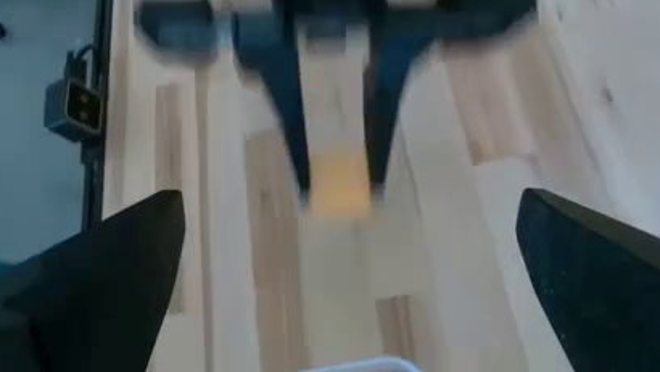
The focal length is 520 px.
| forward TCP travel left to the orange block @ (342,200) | 12.1 cm |
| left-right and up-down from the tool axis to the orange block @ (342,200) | 0.7 cm to the right / 6.4 cm down |
